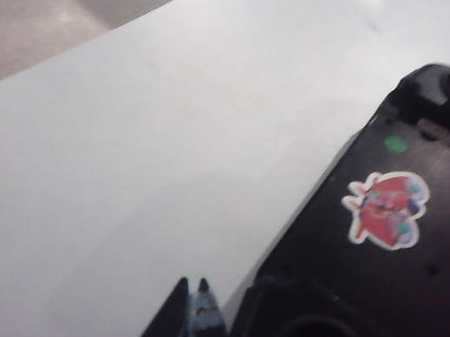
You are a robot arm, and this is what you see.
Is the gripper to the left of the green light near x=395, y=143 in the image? yes
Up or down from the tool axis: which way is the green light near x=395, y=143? down
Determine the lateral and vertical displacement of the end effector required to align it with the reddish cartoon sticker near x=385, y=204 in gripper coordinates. 3.1 in to the right / 1.4 in down
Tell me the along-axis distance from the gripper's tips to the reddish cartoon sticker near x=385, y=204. 3.1 in
